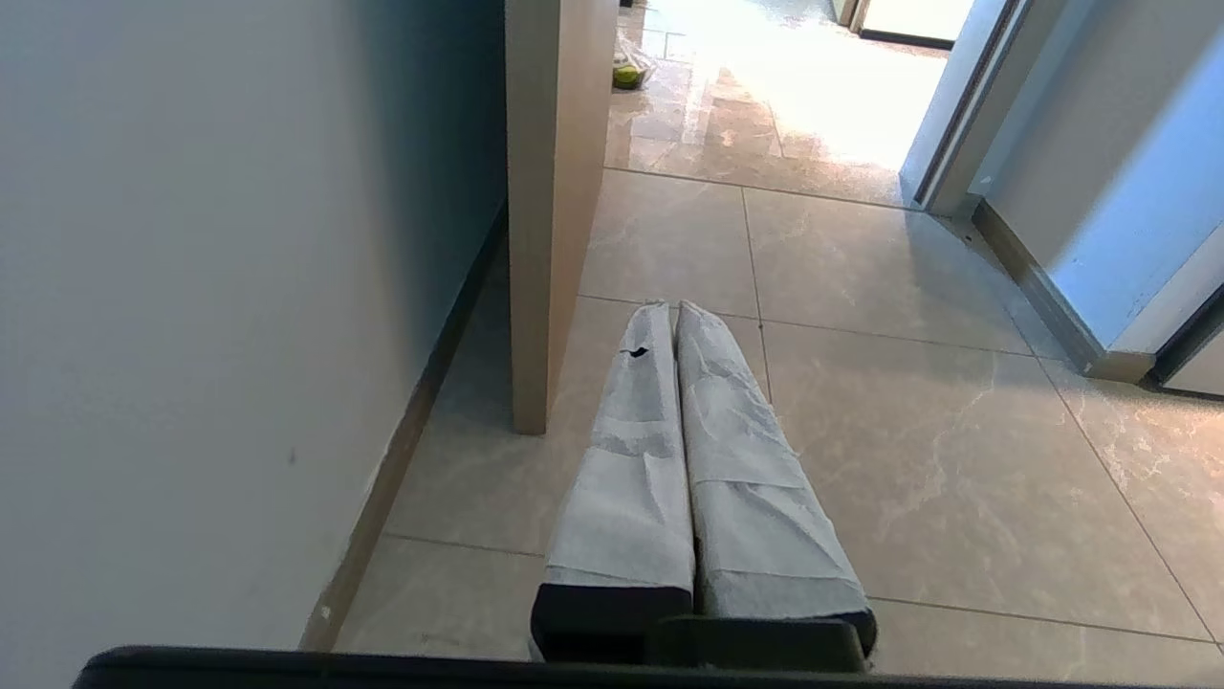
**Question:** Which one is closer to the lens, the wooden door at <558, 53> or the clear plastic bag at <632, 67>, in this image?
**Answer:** wooden door

